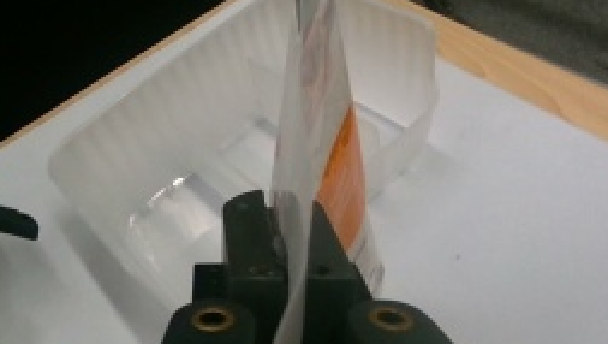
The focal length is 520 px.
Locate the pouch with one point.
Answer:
(323, 143)

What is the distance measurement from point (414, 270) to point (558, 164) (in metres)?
0.12

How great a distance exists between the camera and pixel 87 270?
14.41 inches

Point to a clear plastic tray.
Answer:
(219,133)

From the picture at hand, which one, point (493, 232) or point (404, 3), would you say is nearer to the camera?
point (493, 232)

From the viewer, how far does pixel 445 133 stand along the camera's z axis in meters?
0.40

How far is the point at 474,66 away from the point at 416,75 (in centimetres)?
12.5

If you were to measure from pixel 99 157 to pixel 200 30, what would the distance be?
256 mm

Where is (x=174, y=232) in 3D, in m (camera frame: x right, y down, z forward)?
(-0.096, 0.044, 0.376)

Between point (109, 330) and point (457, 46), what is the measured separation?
377 millimetres

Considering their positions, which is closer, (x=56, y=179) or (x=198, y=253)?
(x=56, y=179)

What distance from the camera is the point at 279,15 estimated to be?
408mm

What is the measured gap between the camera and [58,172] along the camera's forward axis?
1.033 feet

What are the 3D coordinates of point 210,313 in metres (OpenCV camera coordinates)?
(-0.013, 0.020, 0.072)

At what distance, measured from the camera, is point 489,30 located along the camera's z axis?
149.6 cm

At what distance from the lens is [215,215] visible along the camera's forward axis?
38.1cm

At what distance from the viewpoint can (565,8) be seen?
1.50 m

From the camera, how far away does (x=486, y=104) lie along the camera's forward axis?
41.5 cm

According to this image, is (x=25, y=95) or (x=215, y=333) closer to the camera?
(x=215, y=333)
